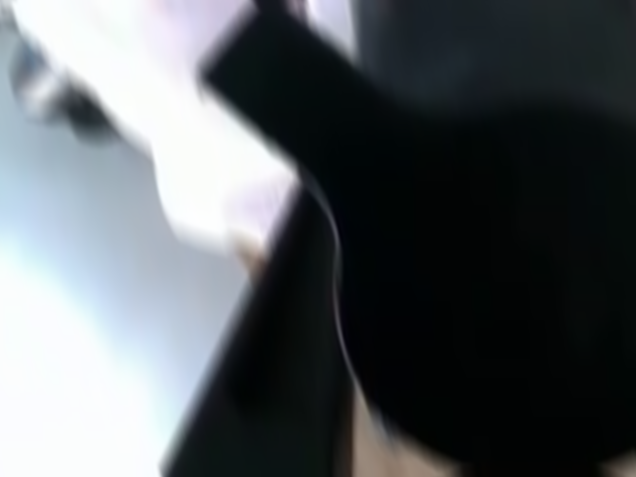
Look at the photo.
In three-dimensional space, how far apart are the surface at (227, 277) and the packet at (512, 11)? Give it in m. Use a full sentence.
Taking depth into account, the surface at (227, 277) and the packet at (512, 11) are 1.56 m apart.
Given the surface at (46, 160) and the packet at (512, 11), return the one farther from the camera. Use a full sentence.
In terms of distance to the camera, between the surface at (46, 160) and the packet at (512, 11) the larger belongs to the surface at (46, 160).
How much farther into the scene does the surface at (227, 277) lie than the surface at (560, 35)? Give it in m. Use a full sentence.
In this image, the surface at (227, 277) is behind the surface at (560, 35) by roughly 1.54 m.
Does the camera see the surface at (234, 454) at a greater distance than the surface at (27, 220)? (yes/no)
No
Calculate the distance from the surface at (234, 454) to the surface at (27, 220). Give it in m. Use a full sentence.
Measured point to point, the surface at (234, 454) and the surface at (27, 220) are 2.31 m apart.
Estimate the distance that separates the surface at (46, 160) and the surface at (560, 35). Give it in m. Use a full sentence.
The segment joining the surface at (46, 160) and the surface at (560, 35) has a length of 2.34 m.
